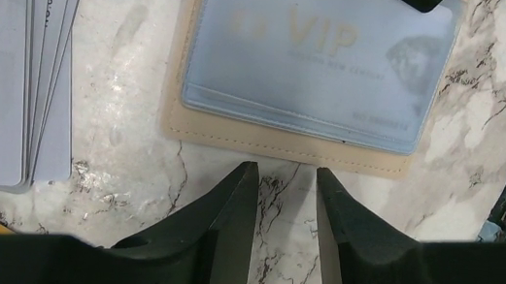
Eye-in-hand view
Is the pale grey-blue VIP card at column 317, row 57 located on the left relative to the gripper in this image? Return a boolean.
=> False
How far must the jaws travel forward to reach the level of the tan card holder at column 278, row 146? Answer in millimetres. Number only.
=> 10
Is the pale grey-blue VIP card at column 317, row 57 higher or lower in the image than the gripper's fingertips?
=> Higher
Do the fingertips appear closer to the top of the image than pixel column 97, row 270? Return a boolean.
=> True
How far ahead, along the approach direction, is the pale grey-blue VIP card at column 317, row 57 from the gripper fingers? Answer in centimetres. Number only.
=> 2.8
